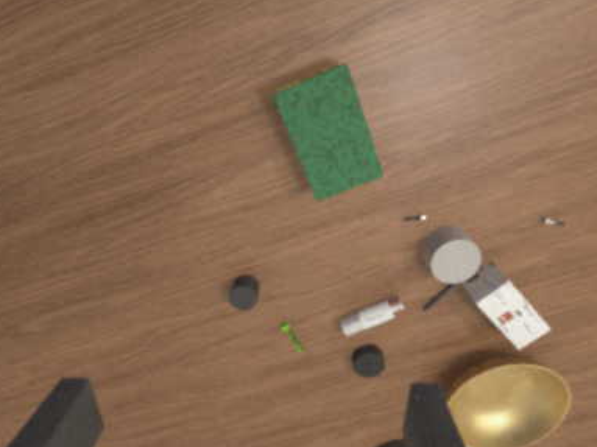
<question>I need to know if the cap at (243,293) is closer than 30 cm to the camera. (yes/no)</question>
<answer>No</answer>
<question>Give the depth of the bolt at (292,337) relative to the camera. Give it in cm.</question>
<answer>45.3 cm</answer>
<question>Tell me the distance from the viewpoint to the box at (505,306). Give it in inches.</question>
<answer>15.3 in</answer>
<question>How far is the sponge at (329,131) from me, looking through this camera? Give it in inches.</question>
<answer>13.0 in</answer>
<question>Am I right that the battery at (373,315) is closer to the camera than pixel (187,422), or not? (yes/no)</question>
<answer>Yes</answer>
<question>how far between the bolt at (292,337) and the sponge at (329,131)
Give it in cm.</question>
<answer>24.0 cm</answer>
